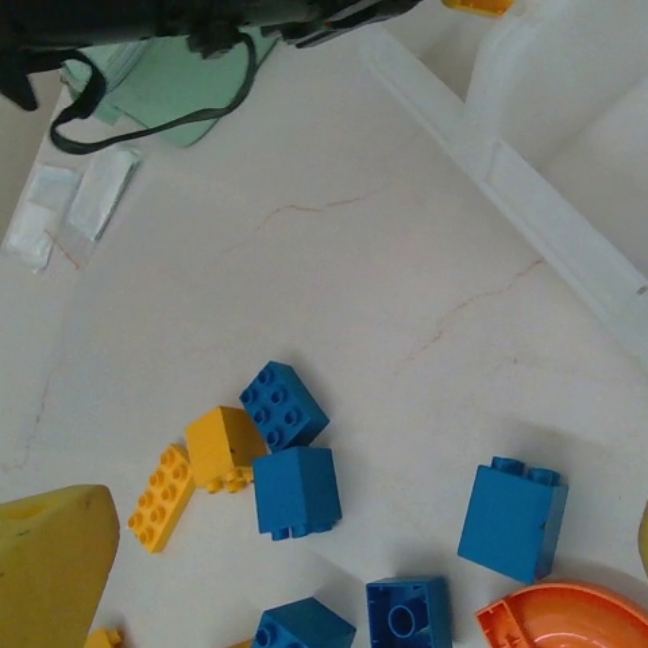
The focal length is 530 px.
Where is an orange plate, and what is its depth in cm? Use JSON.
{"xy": [550, 614], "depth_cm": 21.3}
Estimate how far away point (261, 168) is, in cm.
38.9
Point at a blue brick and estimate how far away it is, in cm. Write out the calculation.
Pixel: (516, 506)
Edges: (469, 509), (559, 531)
Size in pixels = √((559 − 469)² + (531 − 509)²) = 93 px
True size ≈ 3.9 cm
Depth = focal length × true size / size in pixels = 530 × 3.9 / 93 = 22.2 cm
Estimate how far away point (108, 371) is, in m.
0.425
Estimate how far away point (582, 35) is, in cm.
21.8
